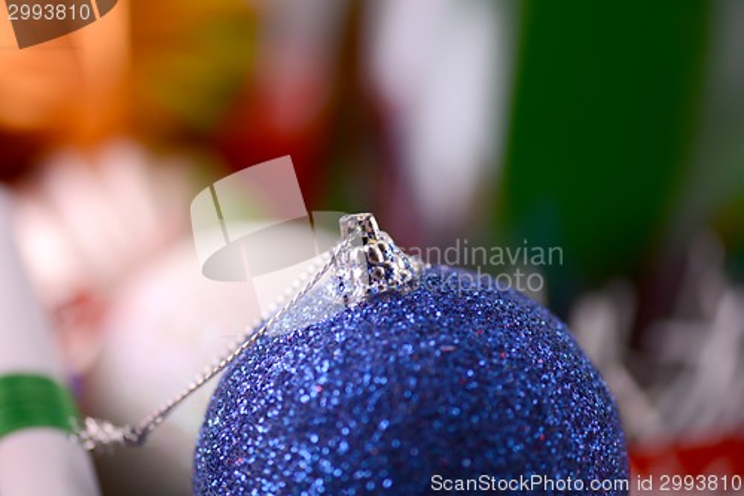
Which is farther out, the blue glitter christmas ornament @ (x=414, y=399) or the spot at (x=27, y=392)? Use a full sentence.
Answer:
Depth comparison of the blue glitter christmas ornament @ (x=414, y=399) and the spot at (x=27, y=392): the farther is the spot at (x=27, y=392).
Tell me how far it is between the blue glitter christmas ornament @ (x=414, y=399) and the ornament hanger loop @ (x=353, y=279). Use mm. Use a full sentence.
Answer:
The vector from the blue glitter christmas ornament @ (x=414, y=399) to the ornament hanger loop @ (x=353, y=279) has a length of 22mm.
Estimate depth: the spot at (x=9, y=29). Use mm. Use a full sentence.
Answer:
Along the camera's viewing axis, the spot at (x=9, y=29) is 238mm out.
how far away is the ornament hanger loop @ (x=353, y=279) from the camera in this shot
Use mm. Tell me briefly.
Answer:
The ornament hanger loop @ (x=353, y=279) sits 182mm from the camera.
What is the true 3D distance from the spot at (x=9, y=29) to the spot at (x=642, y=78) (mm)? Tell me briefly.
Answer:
The spot at (x=9, y=29) and the spot at (x=642, y=78) are 125mm apart.
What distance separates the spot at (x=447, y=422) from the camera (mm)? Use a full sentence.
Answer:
The camera sees the spot at (x=447, y=422) at a depth of 167mm.
